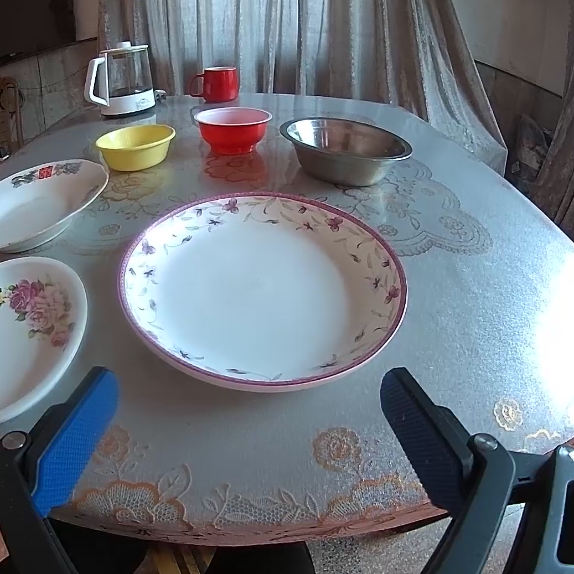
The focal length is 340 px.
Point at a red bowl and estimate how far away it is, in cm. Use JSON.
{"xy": [234, 129], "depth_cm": 43.6}
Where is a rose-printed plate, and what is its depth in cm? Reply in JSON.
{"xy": [1, 339], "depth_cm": 20.1}
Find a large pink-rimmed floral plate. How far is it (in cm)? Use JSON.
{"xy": [262, 289], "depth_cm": 25.1}
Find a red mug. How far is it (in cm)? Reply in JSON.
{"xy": [217, 84], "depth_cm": 73.3}
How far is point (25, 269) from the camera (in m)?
0.237
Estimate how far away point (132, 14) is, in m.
1.437
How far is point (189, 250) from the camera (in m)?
0.284
